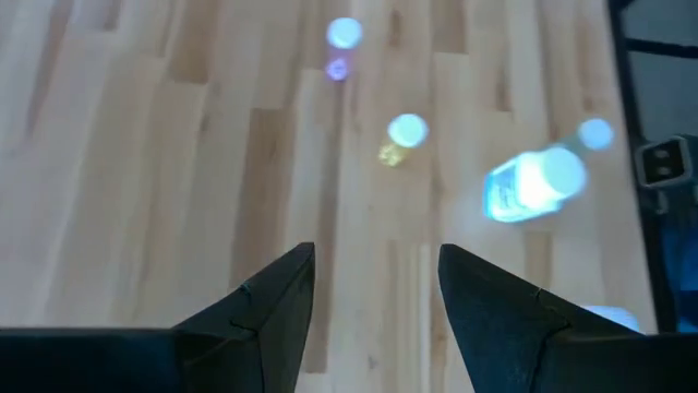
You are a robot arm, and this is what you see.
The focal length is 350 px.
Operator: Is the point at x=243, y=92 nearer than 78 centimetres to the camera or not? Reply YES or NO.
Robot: YES
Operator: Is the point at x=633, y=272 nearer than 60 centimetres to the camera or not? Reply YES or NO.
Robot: YES
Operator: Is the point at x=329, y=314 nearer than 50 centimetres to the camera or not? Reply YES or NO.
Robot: YES
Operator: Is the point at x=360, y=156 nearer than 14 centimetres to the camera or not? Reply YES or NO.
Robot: NO
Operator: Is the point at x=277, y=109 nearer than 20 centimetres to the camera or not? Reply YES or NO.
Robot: NO
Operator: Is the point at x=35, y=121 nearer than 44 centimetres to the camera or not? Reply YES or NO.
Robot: YES
